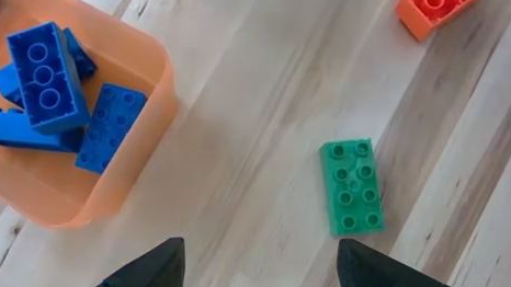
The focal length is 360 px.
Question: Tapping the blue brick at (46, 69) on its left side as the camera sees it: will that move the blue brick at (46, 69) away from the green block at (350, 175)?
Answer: No.

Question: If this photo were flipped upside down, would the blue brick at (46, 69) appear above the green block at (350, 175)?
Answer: No.

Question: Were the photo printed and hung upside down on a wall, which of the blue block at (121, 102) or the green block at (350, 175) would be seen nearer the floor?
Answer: The blue block.

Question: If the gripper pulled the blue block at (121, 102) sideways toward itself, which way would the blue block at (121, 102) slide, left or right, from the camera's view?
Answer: Right.

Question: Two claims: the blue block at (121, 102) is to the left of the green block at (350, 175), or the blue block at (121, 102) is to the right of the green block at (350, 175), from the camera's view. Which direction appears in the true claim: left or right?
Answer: Left.

